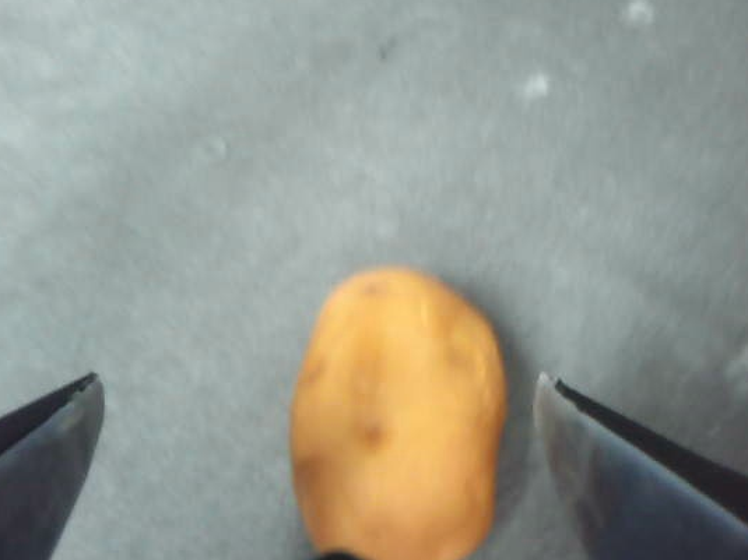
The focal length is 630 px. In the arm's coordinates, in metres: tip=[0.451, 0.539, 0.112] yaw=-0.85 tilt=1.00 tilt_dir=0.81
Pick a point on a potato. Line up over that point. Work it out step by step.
Potato: at (399, 404)
Spot straight below the gripper: (346, 446)
Gap right in the picture ≈ 0.014 m
Gap up in the picture ≈ 0.009 m
Picture right, in the arm's axes = (cos(yaw), sin(yaw)) = (cos(-0.85), sin(-0.85)) = (0.660, -0.751)
Picture up, in the arm's axes = (-sin(yaw), cos(yaw)) = (0.751, 0.660)
Move = gap right × picture right + gap up × picture up = 0.014 × (0.660, -0.751) + 0.009 × (0.751, 0.660) = (0.016, -0.005) m
Goal = tip + move = (0.451, 0.539) + (0.016, -0.005) = (0.467, 0.534) m
Length of the move = √(0.016² + (-0.005)²) = 0.017 m
Lined up before the move (within 0.02 m)? 0.017 < 0.02, so yes
